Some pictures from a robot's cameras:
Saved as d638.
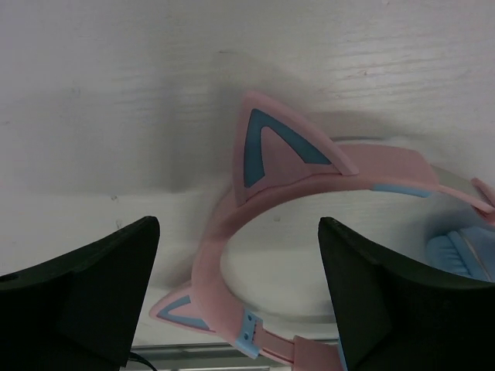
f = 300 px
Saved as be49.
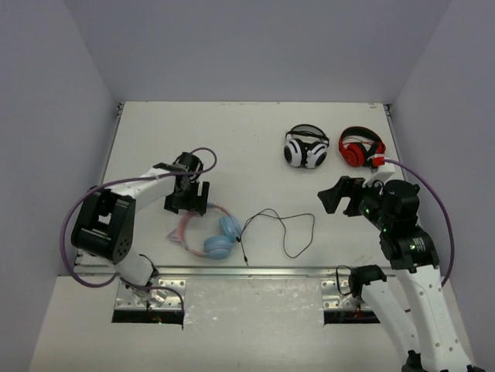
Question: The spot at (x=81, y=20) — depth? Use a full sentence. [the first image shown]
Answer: The camera depth at the spot at (x=81, y=20) is 0.121 meters.

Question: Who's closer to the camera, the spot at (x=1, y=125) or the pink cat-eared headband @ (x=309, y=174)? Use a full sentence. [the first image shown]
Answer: Checking the spot at (x=1, y=125) against the pink cat-eared headband @ (x=309, y=174), the one with less depth is the pink cat-eared headband @ (x=309, y=174).

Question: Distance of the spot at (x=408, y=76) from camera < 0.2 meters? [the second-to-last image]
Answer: Yes

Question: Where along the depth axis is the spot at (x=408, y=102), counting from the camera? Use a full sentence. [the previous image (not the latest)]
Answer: The distance from the camera to the spot at (x=408, y=102) is 0.141 meters.

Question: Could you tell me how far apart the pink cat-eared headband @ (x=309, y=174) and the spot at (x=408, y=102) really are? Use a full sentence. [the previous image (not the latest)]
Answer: Measured in 3D, the distance from the pink cat-eared headband @ (x=309, y=174) to the spot at (x=408, y=102) is 0.062 meters.

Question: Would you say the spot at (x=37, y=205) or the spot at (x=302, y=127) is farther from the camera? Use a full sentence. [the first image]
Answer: Of the two, the spot at (x=37, y=205) and the spot at (x=302, y=127), the farther is the spot at (x=37, y=205).

